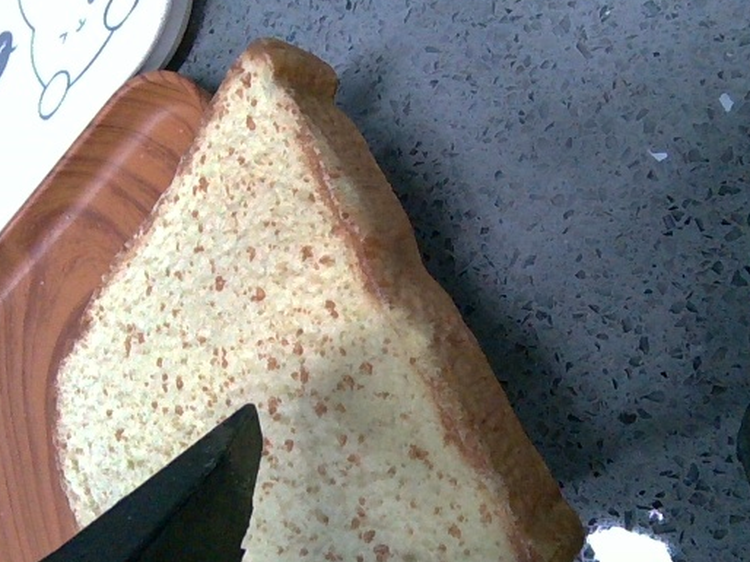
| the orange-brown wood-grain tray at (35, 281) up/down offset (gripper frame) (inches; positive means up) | -1.4 |
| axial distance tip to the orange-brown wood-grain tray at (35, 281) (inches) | 4.3 |
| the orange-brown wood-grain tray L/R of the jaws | left |
